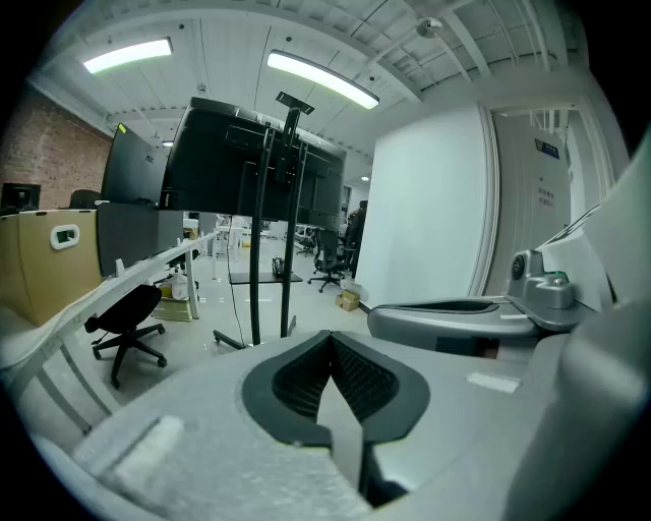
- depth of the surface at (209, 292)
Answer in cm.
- roughly 162.5 centimeters
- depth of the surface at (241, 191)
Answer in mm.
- roughly 717 millimeters
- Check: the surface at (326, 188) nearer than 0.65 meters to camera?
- nope
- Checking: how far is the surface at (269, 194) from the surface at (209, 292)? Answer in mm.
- roughly 1628 millimeters
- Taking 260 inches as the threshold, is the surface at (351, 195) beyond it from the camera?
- nope
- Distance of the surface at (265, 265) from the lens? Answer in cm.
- roughly 316.6 centimeters
